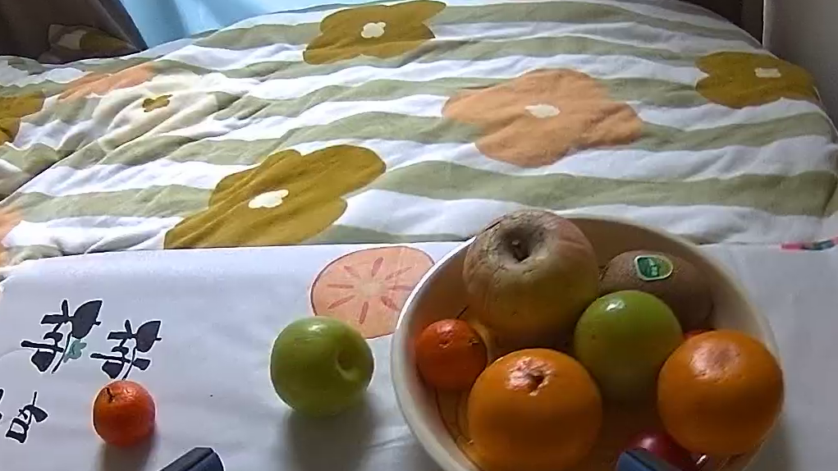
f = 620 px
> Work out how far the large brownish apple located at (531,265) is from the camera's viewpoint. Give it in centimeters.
29.6 centimeters
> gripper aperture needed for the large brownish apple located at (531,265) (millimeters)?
68 millimeters
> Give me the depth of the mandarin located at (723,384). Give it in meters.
0.231 meters
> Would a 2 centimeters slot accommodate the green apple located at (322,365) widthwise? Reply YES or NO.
NO
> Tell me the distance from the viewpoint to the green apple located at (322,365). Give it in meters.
0.302 meters
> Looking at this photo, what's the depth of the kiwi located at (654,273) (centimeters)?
31.2 centimeters
